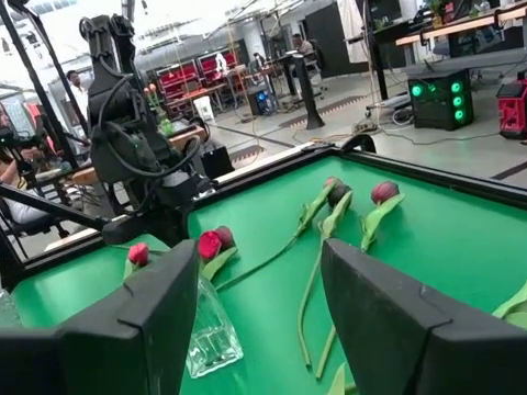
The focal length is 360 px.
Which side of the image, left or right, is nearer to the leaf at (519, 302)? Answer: Right.
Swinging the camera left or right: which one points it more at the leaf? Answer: Right.
